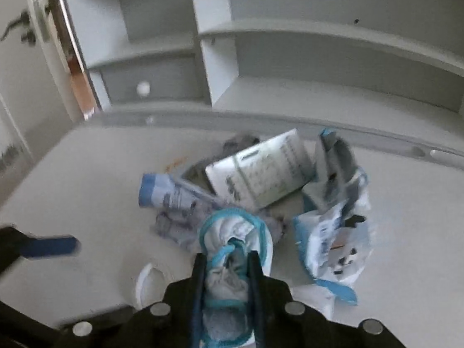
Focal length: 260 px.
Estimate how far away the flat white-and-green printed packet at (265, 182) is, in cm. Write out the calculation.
Actual span ≈ 5.5 cm
Edge pixels: (250, 147), (274, 202)
Span in pixels = √((274 − 250)² + (202 − 147)²) = 60 px
Distance = focal length × actual span ÷ span in pixels = 260 × 5.5 ÷ 60 = 23.8 cm
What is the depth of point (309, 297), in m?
0.14
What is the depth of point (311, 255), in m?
0.15
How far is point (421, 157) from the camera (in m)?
0.26
